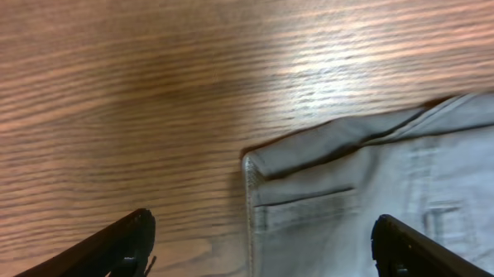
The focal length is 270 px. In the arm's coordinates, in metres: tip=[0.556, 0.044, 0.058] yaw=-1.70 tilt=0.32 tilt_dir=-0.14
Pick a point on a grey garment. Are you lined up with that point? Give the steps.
Grey garment: pixel (427, 165)
Spot straight below the gripper: (263, 173)
Error right in the image ≈ 0.095 m
Error up in the image ≈ 0.006 m
Image right, in the arm's axes = (cos(yaw), sin(yaw)) = (cos(-1.70), sin(-1.70)) = (-0.129, -0.992)
Image up, in the arm's axes = (-sin(yaw), cos(yaw)) = (0.992, -0.129)
Move = error right × image right + error up × image up = 0.095 × (-0.129, -0.992) + 0.006 × (0.992, -0.129) = (-0.006, -0.095) m
Target = tip + move = (0.556, 0.044) + (-0.006, -0.095) = (0.550, -0.051) m
Distance to move = √((-0.006)² + (-0.095)²) = 0.095 m
Lined up (within 0.02 m)? 0.095 ≥ 0.02, so no
